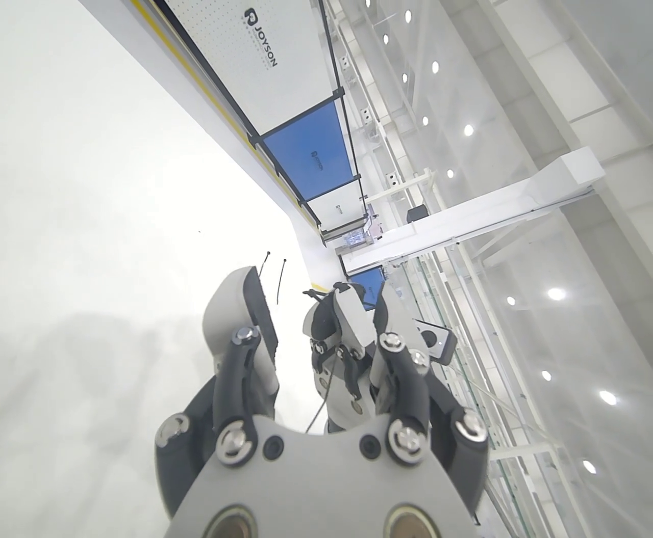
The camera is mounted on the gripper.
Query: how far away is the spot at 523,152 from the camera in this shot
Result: approx. 282.4 centimetres
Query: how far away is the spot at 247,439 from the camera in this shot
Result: approx. 6.1 centimetres
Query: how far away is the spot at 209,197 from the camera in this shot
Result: approx. 33.7 centimetres
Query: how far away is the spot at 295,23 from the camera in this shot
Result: approx. 148.5 centimetres
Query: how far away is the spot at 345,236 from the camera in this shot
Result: approx. 416.7 centimetres
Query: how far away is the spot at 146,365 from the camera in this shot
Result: approx. 17.8 centimetres
